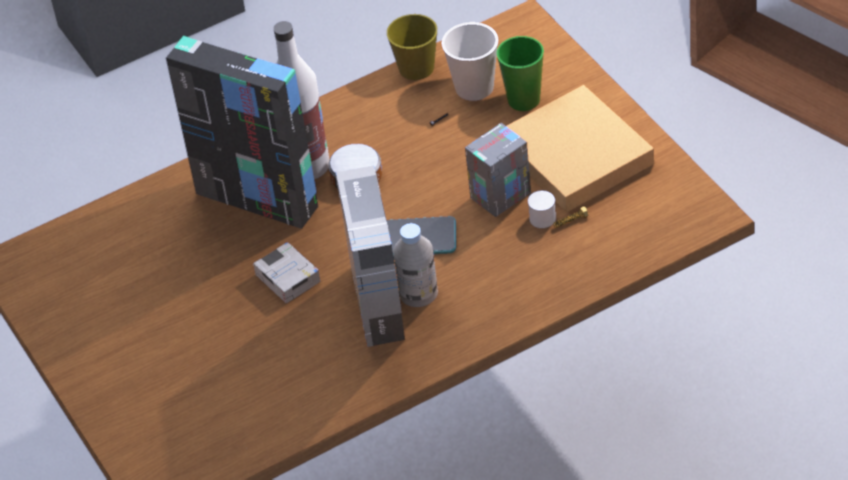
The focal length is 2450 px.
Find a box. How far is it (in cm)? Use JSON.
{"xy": [370, 255], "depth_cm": 360.0}
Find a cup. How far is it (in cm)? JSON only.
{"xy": [471, 59], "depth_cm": 401.2}
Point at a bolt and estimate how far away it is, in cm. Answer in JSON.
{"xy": [572, 217], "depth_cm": 387.6}
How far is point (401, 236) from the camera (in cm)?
371.0
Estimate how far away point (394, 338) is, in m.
3.739
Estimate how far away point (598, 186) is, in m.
3.907
